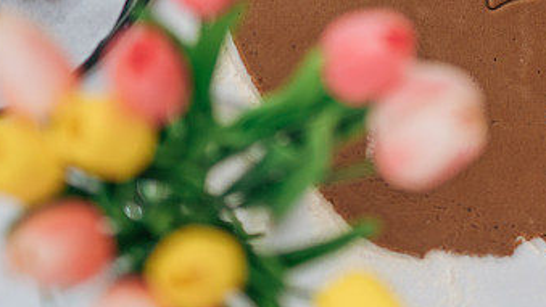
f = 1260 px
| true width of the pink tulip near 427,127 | 0.044 meters |
